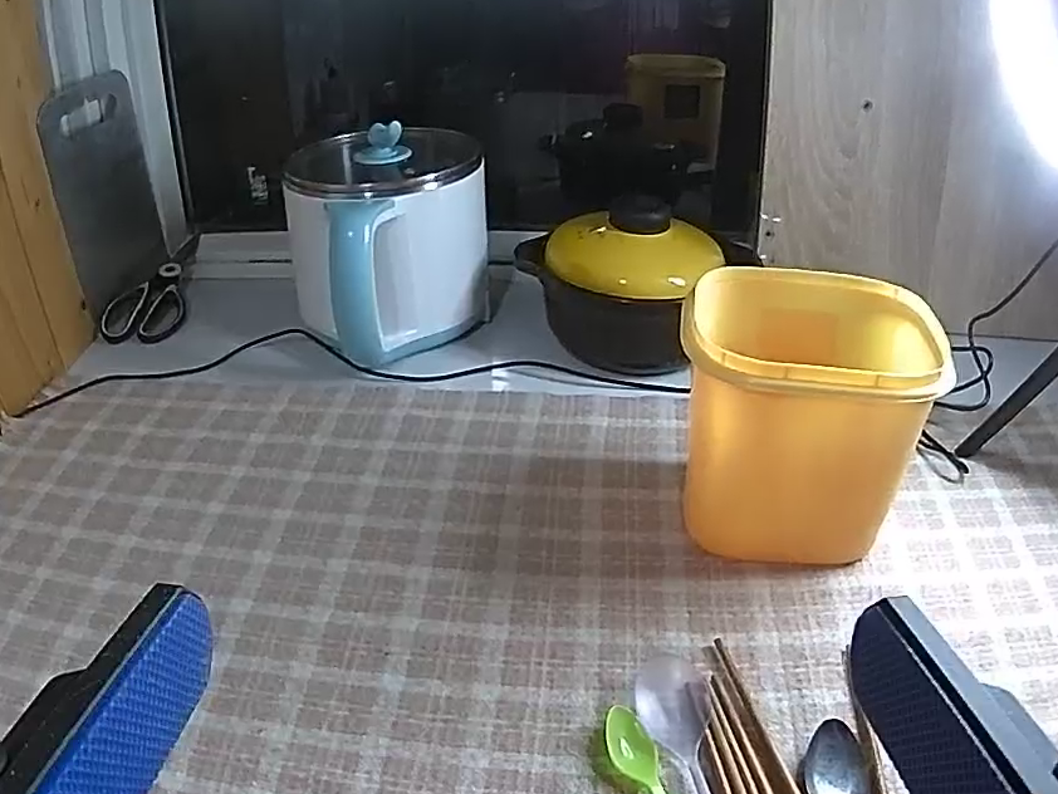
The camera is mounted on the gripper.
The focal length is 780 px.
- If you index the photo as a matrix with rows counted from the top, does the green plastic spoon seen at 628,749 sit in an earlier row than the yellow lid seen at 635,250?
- No
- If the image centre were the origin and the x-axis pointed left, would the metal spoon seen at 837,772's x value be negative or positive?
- Negative
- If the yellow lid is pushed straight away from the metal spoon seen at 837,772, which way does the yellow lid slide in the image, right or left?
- Left
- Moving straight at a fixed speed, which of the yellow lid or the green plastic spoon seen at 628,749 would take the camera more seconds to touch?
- The yellow lid
